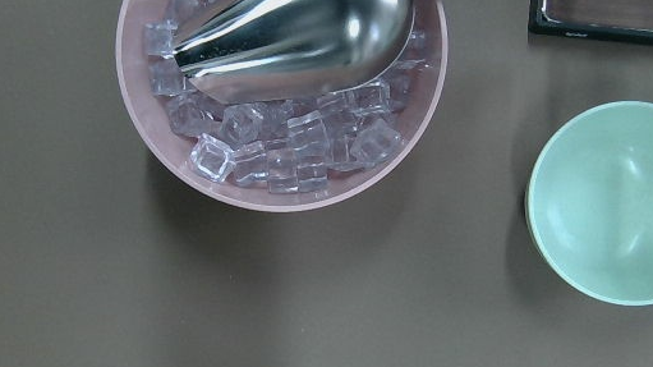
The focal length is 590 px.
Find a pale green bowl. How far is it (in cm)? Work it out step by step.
Pixel: (630, 189)
Edge pixels: (628, 101), (628, 304)
Size in the image = 304 − 101 = 203 px
Actual size ≈ 13.5 cm
Depth = focal length × actual size / size in the image = 590 × 13.5 / 203 = 39.2 cm
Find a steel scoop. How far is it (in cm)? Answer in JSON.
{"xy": [314, 27], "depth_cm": 34.0}
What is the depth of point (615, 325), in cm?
43.7
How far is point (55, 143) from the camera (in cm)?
44.9
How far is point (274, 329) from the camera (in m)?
0.441
